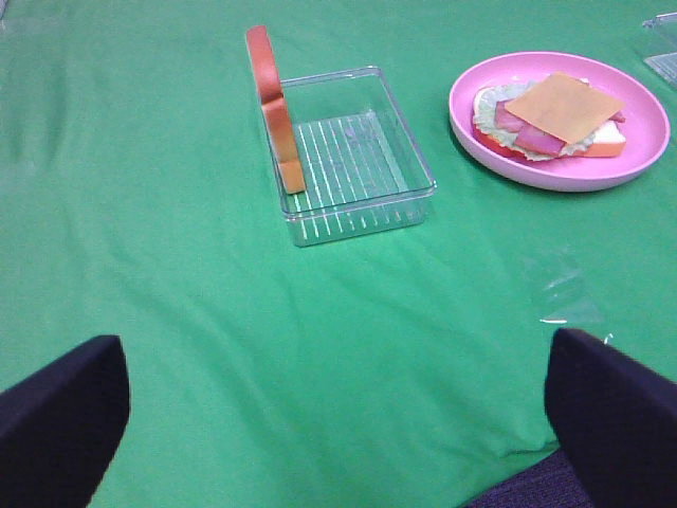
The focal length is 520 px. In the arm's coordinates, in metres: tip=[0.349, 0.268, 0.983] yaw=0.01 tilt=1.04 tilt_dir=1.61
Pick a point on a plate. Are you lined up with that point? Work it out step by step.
Plate: at (550, 175)
Where the gripper would land, going straight down: below the picture
Gap right in the picture ≈ 0.185 m
Gap up in the picture ≈ 0.281 m
Picture right, in the arm's axes = (cos(yaw), sin(yaw)) = (cos(0.01), sin(0.01)) = (1.000, 0.010)
Picture up, in the arm's axes = (-sin(yaw), cos(yaw)) = (-0.010, 1.000)
Move = gap right × picture right + gap up × picture up = 0.185 × (1.000, 0.010) + 0.281 × (-0.010, 1.000) = (0.182, 0.283) m
Target = tip + move = (0.349, 0.268) + (0.182, 0.283) = (0.531, 0.551) m
Distance to move = √(0.182² + 0.283²) = 0.336 m
Lined up (within 0.02 m)? 0.336 ≥ 0.02, so no
